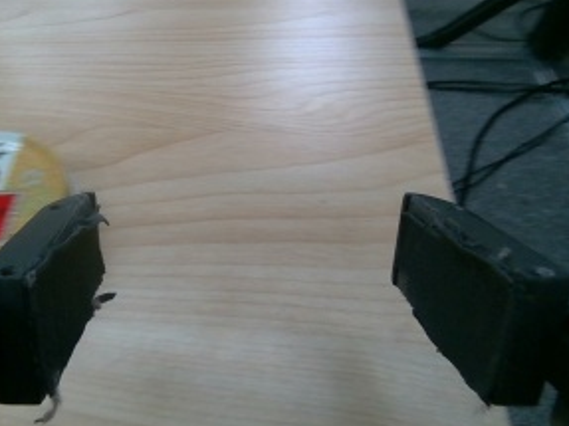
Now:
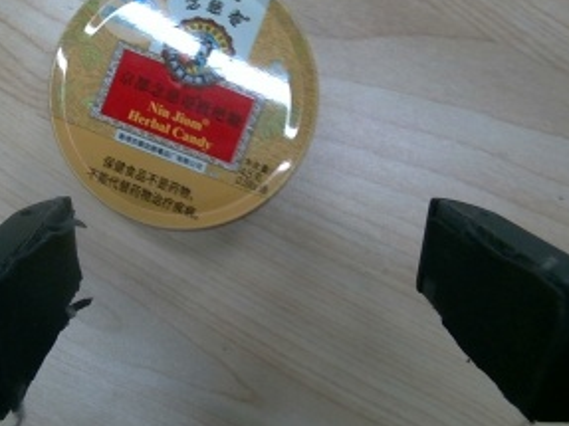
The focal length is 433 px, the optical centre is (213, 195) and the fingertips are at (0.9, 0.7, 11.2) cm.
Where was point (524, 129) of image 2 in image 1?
[269, 170]
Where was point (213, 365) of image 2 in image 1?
out of view
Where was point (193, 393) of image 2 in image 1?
out of view
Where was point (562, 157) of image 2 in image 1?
[308, 176]
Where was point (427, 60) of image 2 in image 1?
[176, 156]
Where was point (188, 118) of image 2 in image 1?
out of view
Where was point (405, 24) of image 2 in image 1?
[153, 143]
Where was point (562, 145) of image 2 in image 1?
[303, 169]
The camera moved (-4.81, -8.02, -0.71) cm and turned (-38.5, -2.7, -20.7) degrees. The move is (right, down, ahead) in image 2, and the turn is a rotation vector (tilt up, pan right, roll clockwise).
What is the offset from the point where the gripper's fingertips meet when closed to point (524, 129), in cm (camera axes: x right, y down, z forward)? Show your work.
Match in image 1: (269, 170)
Lens distortion: small
Without the rotation = (269, 170) rotated by (38.5, 2.7, 20.7) degrees = (383, -147)
Shift in y = -147 - 129 = -276 px
Pixels from centre = -147 - 195 = -342 px
Depth = (focal length * move down - pixels from centre * move ahead) / shift = (433 * (-8.02) - (-342) * (-0.71)) / (-276) = (-3472.66 - 242.82) / (-276) = -3715.48 / (-276) = 13.5 cm
Right of the camera = (x - centre x) * depth / focal length = (524 - 213) * 13.5 / 433 = 9.7 cm
Down from the camera = (y - centre y) * depth / focal length = (129 - 195) * 13.5 / 433 = -2.1 cm
Offset = (right, down, depth) - fingertips = (9.7, -2.1, 13.5) - (0.9, 0.7, 11.2) = (8.8, -2.8, 2.3) cm
Between the fingers? no
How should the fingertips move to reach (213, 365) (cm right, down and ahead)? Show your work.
Match in image 1: out of view, so can't triangulate
Estimated depth ≈ 13.5 cm
Right of the camera = (x - centre x) * depth / focal length = (213 - 213) * 13.5 / 433 = 0.0 cm
Down from the camera = (y - centre y) * depth / focal length = (365 - 195) * 13.5 / 433 = 5.3 cm
Offset = (right, down, depth) - fingertips = (0.0, 5.3, 13.5) - (0.9, 0.7, 11.2) = (-0.9, 4.6, 2.3) cm
Between the fingers? no
